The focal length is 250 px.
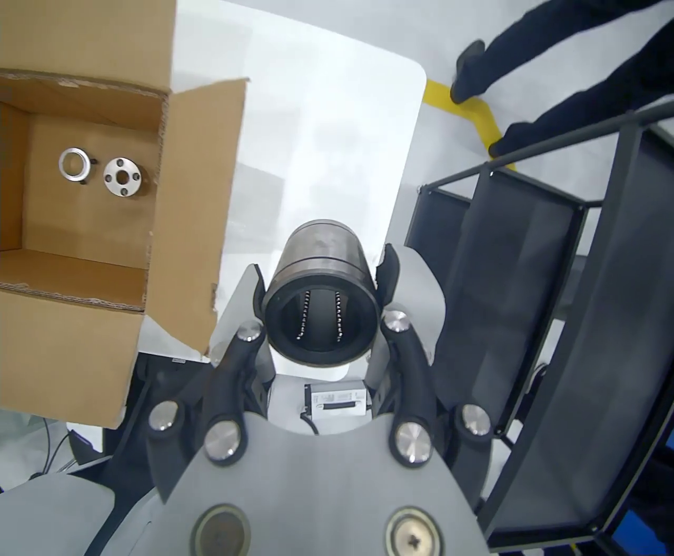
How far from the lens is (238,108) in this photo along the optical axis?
17.9 centimetres

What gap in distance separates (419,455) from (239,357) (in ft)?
0.187

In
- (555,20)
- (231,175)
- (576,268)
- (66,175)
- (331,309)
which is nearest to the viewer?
(331,309)

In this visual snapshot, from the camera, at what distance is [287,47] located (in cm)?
37.7

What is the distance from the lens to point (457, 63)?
38.79 inches

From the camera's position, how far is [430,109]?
1024mm

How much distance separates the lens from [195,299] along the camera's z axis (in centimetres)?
22.6

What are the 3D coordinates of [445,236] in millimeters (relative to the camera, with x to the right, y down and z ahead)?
(499, -137, 1061)

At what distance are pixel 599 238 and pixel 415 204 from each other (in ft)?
2.485

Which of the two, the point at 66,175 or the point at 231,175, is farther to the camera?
the point at 66,175

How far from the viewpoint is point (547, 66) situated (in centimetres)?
104.8

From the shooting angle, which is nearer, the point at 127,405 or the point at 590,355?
the point at 590,355

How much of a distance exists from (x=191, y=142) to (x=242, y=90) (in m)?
0.074

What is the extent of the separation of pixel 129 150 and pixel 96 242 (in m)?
0.157

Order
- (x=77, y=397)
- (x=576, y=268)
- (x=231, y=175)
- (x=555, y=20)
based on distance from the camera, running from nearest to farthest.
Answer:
(x=231, y=175)
(x=77, y=397)
(x=555, y=20)
(x=576, y=268)

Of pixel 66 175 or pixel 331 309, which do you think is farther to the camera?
pixel 66 175

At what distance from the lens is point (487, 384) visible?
2.525ft

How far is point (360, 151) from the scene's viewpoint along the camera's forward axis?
419mm

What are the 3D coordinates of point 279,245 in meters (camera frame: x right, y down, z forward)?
(-0.086, -0.039, 0.436)

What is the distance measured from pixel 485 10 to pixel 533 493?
1.680 meters

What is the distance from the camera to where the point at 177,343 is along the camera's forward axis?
44.7 cm

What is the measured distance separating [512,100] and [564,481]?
1.380m

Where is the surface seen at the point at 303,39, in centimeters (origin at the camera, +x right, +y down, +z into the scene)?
(-3.9, -36.0, 37.6)
